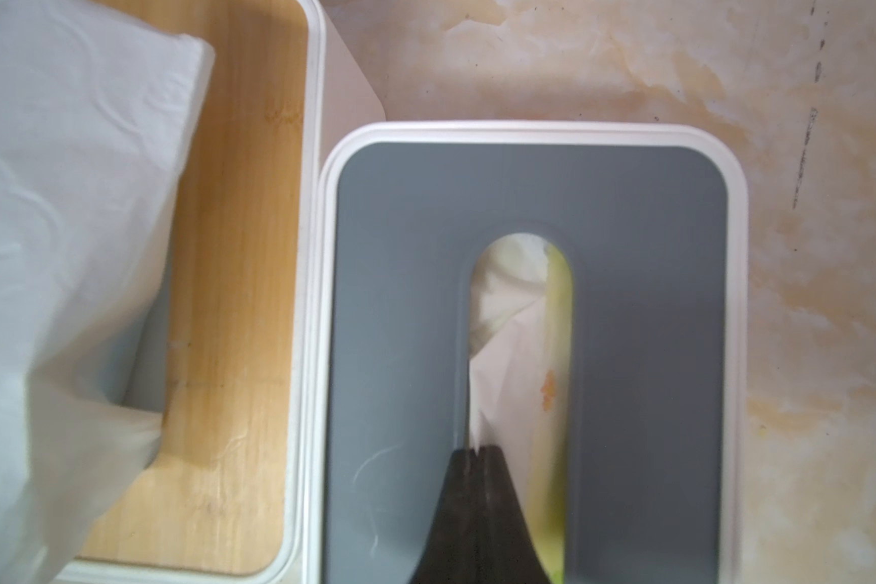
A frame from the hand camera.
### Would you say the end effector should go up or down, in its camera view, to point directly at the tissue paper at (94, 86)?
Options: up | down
up

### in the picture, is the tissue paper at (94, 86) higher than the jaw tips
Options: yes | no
yes

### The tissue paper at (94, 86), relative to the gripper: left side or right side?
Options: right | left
left

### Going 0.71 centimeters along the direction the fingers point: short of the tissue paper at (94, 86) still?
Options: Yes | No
Yes

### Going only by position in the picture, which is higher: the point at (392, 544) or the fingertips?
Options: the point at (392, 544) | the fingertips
the fingertips

